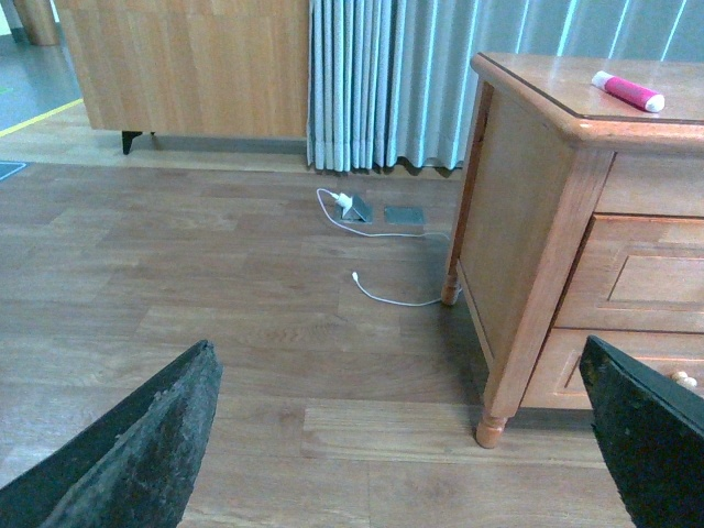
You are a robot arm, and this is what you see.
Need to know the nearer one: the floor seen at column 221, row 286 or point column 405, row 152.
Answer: floor seen at column 221, row 286
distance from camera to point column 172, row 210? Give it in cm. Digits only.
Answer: 139
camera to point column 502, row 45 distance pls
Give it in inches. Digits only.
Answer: 59
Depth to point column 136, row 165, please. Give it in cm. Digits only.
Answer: 173
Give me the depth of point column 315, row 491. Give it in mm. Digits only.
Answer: 631
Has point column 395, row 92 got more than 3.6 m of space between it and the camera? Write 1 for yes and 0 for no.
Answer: 0
